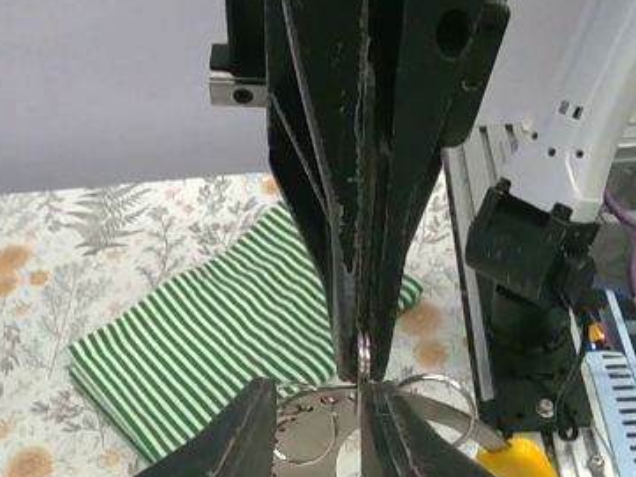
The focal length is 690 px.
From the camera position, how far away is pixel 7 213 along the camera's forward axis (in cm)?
81.6

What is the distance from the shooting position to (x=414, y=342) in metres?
0.595

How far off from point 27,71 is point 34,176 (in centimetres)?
14.7

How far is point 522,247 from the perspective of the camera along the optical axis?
0.480 m

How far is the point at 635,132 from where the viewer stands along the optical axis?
777 millimetres

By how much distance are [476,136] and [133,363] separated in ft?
1.534

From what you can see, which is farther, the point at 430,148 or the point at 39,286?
the point at 39,286

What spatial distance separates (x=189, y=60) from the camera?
0.776m

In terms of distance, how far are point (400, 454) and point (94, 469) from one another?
50.8 cm

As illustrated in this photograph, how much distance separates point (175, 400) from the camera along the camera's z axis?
56.6 cm

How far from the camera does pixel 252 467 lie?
0.106 metres

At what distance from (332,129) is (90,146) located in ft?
2.499

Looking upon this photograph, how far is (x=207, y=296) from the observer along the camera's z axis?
649mm

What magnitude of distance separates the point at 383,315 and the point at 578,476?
398 mm

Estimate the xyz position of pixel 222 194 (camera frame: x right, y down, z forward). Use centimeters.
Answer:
(-10.8, -4.8, 78.9)

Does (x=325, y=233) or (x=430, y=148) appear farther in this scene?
(x=325, y=233)

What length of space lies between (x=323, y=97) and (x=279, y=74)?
0.031 metres

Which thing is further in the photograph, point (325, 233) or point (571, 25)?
point (571, 25)

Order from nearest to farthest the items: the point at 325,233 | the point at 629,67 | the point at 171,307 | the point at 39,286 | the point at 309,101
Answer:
the point at 309,101
the point at 325,233
the point at 629,67
the point at 171,307
the point at 39,286

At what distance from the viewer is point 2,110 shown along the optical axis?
825mm

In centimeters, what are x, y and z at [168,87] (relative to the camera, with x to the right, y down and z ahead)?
(-16.9, -17.0, 79.8)

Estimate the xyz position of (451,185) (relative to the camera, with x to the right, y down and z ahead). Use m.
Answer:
(0.145, -0.056, 0.747)

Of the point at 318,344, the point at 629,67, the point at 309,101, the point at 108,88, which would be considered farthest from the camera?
the point at 108,88
